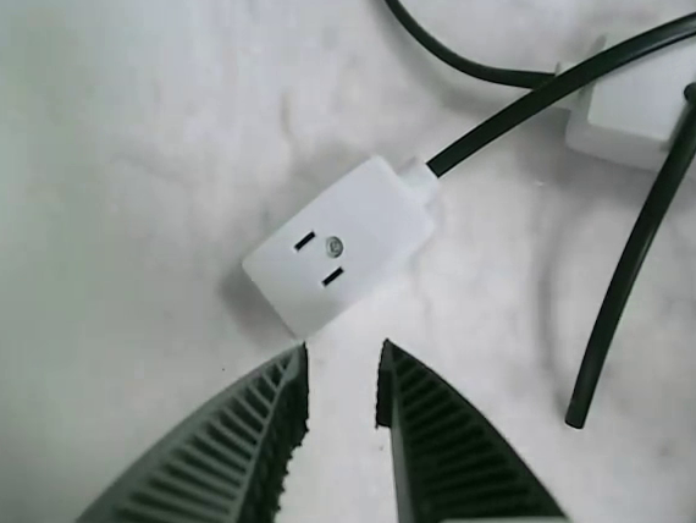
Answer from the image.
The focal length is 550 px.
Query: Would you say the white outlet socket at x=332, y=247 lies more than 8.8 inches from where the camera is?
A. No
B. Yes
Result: A
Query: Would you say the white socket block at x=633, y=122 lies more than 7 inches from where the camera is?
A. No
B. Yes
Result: A
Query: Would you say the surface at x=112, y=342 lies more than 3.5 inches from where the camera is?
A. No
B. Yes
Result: B
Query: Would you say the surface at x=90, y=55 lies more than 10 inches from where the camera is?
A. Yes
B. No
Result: B
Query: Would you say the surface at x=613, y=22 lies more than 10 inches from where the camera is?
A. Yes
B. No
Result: B
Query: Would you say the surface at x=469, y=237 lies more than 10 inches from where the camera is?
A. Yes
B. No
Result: B
